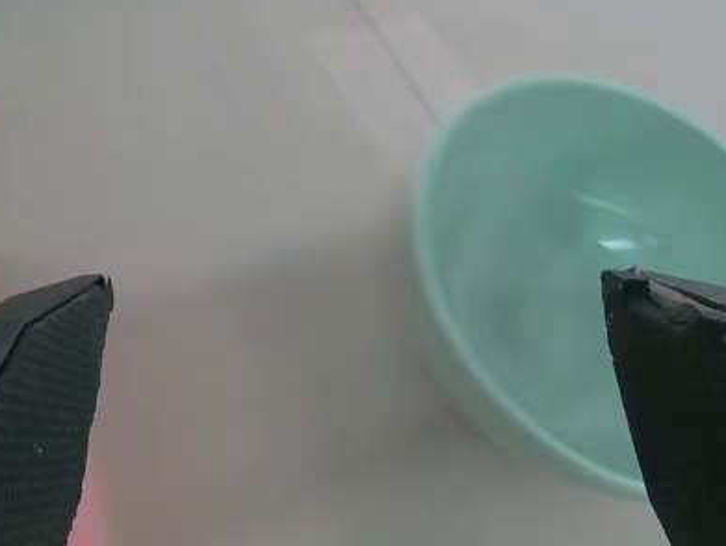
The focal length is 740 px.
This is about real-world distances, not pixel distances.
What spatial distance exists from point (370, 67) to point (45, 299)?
0.24m

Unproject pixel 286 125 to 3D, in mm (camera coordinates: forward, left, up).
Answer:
(274, 29, 57)

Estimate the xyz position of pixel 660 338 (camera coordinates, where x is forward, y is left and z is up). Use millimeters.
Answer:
(90, -35, -8)

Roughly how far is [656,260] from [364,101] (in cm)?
12.5

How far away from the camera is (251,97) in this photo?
275mm

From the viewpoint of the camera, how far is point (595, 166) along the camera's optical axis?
27.0 centimetres

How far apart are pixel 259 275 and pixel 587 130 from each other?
0.13 m

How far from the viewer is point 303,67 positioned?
290 millimetres

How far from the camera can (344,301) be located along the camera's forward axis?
0.811 feet

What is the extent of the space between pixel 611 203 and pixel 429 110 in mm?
80

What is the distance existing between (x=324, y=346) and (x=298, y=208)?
5.2 cm

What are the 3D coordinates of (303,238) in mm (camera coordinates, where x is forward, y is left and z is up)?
(253, 21, 12)

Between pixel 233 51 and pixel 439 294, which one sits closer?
pixel 439 294

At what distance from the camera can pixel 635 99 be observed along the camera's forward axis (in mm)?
258

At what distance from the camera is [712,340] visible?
0.08 metres

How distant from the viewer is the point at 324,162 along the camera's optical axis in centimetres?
27.1

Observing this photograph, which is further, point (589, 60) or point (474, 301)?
point (589, 60)

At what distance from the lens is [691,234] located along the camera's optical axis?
10.76 inches

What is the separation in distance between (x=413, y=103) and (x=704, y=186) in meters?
0.11

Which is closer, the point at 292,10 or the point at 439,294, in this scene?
the point at 439,294

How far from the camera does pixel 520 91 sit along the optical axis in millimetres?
253
